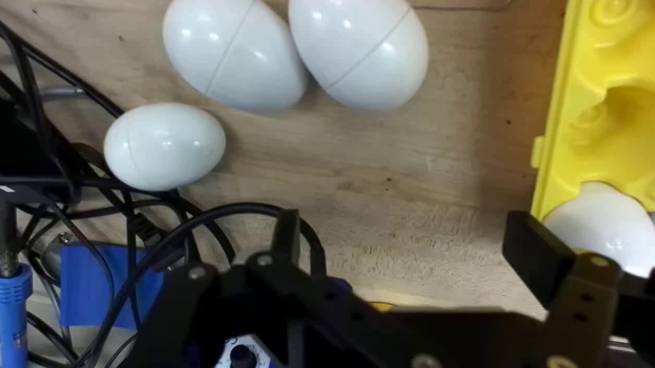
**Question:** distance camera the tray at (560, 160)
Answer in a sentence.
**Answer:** Looking through the camera, the tray at (560, 160) is about 6.6 inches away.

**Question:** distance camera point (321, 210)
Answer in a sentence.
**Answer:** Looking through the camera, point (321, 210) is about 9.6 inches away.

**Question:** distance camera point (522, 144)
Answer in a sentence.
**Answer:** Looking through the camera, point (522, 144) is about 7.6 inches away.

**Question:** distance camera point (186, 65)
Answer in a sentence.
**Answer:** Looking through the camera, point (186, 65) is about 5.9 inches away.

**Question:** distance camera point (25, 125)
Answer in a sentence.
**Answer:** Looking through the camera, point (25, 125) is about 8.5 inches away.

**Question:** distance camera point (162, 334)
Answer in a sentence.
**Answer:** Looking through the camera, point (162, 334) is about 3.4 inches away.

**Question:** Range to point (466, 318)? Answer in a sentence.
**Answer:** In this image, the depth of point (466, 318) is roughly 3.7 inches.

